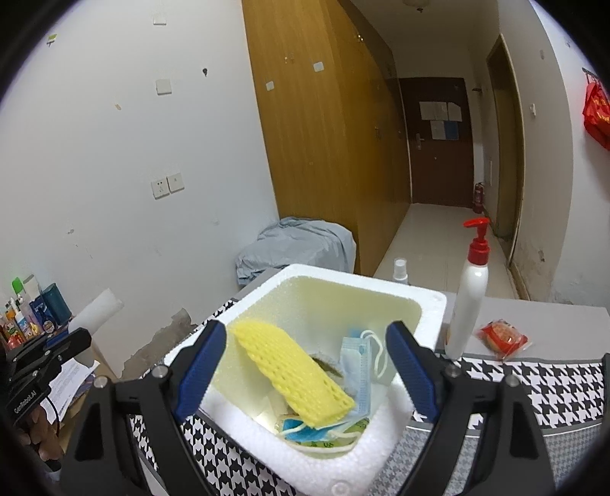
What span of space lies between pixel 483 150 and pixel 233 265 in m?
3.59

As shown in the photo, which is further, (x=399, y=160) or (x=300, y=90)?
(x=399, y=160)

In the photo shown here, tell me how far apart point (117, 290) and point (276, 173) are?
1.22 meters

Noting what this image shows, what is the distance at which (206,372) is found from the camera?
87 millimetres

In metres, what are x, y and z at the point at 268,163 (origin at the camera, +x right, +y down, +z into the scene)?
(-0.253, -0.665, 1.515)

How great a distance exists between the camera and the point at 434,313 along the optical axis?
157 millimetres

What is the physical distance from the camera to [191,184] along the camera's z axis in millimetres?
1053

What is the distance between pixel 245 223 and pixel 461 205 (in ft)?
10.82

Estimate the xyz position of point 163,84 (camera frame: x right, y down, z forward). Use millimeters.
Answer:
(-707, -875, 750)

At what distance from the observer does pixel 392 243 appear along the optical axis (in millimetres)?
2313

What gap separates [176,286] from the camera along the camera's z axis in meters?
1.05

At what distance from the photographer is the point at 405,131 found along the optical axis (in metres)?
2.91

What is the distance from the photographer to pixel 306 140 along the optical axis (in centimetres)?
129.4

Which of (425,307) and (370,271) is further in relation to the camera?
(370,271)

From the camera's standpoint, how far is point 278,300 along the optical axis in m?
0.24

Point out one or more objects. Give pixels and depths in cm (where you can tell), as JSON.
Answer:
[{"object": "pump bottle", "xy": [471, 301], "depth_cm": 22.4}, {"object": "yellow foam net", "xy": [289, 374]}, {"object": "foam box", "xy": [431, 305], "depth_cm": 16.6}]

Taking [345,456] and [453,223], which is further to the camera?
[453,223]

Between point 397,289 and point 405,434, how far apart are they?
179mm
